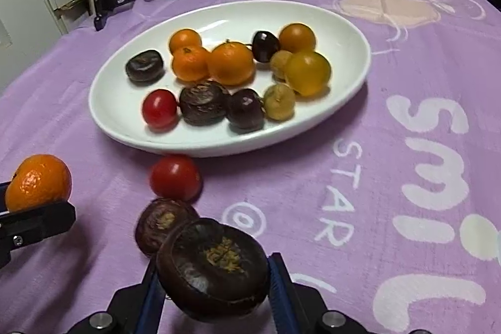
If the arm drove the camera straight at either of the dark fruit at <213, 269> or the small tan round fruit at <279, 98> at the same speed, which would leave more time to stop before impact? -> the small tan round fruit
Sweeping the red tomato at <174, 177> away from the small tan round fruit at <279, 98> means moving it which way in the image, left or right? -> left
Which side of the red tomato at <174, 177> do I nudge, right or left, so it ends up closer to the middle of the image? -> left
